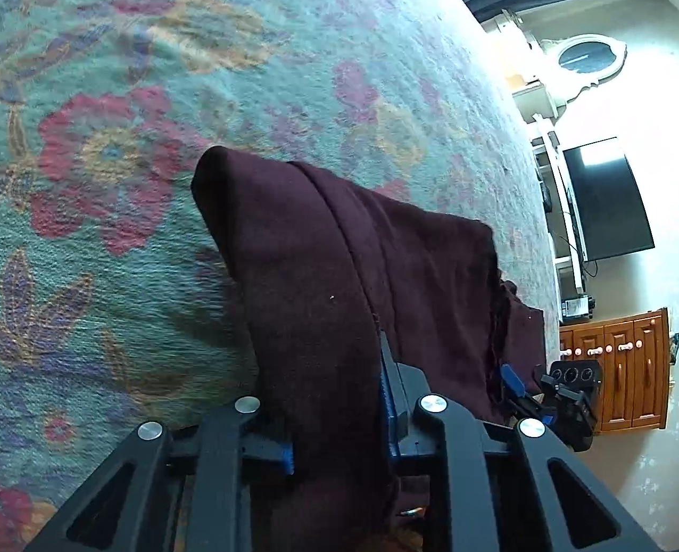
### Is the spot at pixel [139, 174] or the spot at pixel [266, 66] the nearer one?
spot at pixel [139, 174]

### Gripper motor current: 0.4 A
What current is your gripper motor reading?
My gripper motor current reads 0.4 A.

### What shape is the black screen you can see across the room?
The black screen is rectangular.

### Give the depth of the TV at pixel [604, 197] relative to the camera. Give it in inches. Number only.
61.0

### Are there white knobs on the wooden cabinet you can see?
Yes, the wooden cabinet has white knobs.

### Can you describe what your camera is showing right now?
A gripper is holding a dark maroon cloth over a flowery blue-green cover, with a black screen and a wooden cabinet in the room beyond.

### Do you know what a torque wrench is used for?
A torque wrench is used to tighten bolts or nuts to a specific torque.

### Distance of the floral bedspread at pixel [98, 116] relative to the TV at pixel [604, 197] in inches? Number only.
93.4

